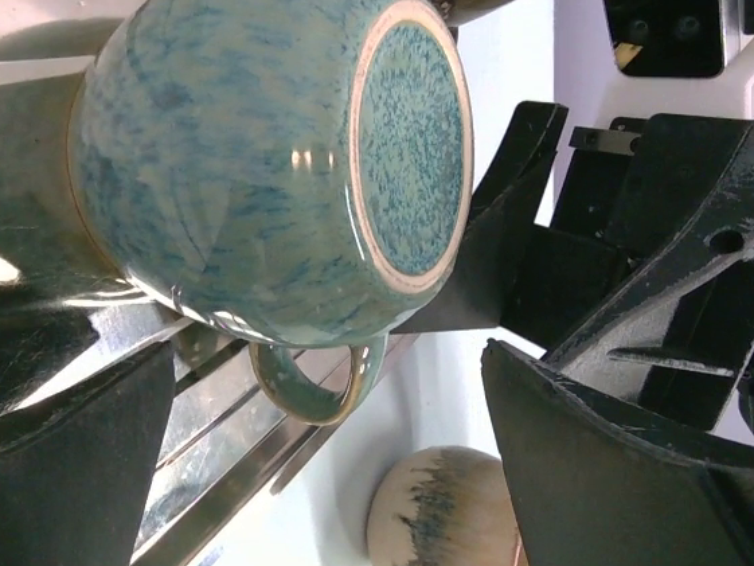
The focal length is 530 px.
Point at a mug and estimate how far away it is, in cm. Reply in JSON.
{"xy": [270, 144], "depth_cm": 10.2}
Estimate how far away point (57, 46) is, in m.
0.14
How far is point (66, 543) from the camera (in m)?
0.09
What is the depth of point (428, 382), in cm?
37.1
